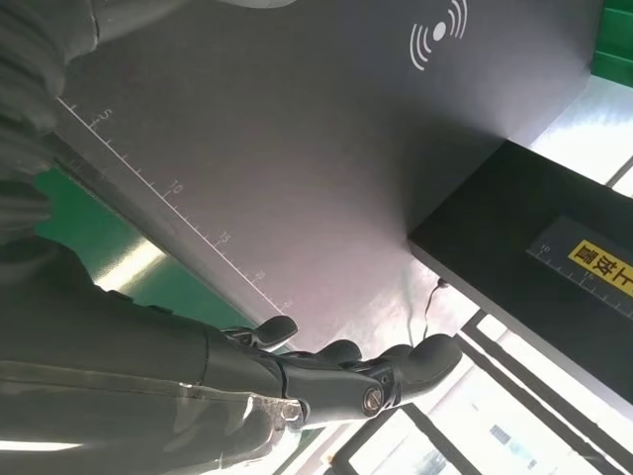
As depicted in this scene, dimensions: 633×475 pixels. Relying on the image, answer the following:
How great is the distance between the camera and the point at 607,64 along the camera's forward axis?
0.458 meters

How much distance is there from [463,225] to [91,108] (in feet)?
1.065

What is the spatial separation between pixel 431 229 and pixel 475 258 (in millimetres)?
53

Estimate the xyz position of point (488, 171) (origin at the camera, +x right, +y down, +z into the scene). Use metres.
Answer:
(0.175, -0.067, 0.424)

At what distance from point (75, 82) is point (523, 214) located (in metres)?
0.362

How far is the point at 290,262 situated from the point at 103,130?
0.559ft

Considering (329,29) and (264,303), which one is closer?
(329,29)

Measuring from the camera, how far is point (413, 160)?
0.360m

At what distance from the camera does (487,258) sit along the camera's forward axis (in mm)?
383

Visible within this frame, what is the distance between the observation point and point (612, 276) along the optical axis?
1.099 feet

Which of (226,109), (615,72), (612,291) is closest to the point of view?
(226,109)

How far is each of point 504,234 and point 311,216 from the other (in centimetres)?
19.1

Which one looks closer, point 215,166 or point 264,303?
point 215,166

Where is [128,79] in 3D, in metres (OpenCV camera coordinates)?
(-0.085, -0.072, 0.200)

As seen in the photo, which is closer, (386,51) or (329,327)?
(386,51)

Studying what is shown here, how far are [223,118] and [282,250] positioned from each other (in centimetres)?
11.9

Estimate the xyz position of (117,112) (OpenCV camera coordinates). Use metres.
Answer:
(-0.092, -0.058, 0.204)

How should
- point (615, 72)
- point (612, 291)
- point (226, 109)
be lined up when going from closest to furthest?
point (226, 109)
point (612, 291)
point (615, 72)

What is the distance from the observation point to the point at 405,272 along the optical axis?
0.471 metres

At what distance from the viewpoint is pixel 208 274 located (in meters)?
0.296

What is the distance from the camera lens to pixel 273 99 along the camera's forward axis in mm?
250

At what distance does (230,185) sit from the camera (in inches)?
10.44

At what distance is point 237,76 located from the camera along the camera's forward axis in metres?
0.230
